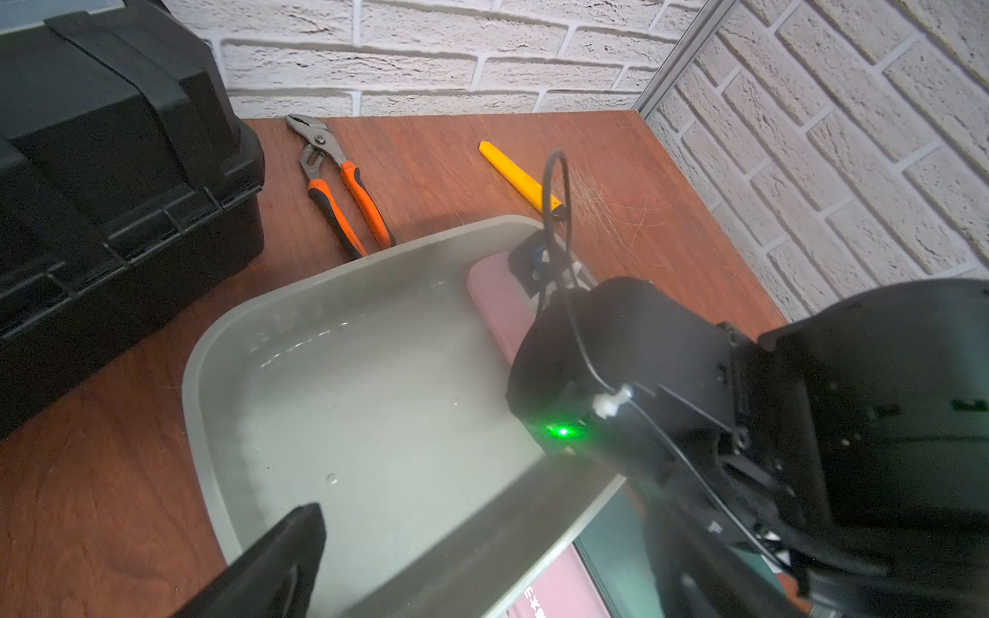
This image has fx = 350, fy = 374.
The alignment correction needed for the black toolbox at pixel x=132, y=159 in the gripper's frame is seven inches to the left and three inches up.
